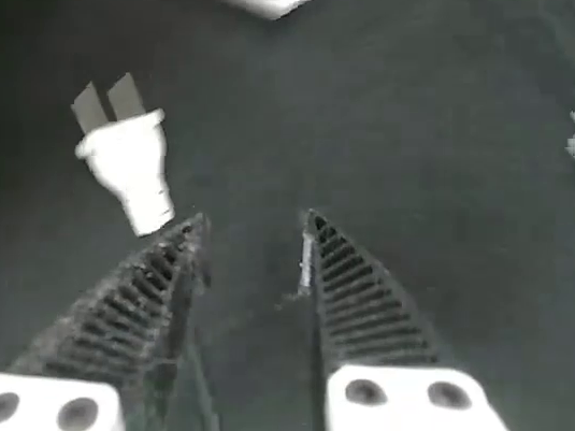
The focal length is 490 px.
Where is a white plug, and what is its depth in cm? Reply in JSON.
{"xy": [123, 152], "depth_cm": 17.5}
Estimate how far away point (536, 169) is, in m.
0.190
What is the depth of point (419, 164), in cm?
18.6
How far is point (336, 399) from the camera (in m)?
0.074
